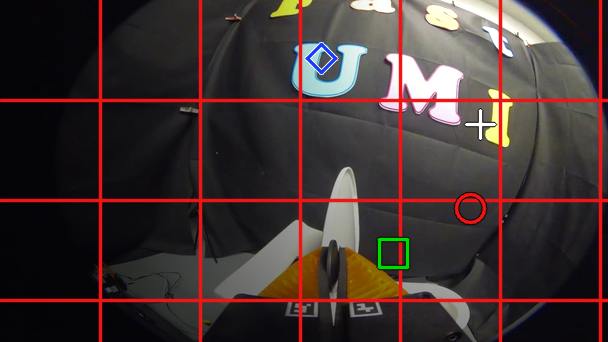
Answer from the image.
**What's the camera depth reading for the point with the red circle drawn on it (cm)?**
57.6 cm.

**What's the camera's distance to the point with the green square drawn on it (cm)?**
71.0 cm.

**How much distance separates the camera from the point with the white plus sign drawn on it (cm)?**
51.6 cm.

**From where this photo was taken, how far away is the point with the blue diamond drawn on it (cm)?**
69.3 cm.

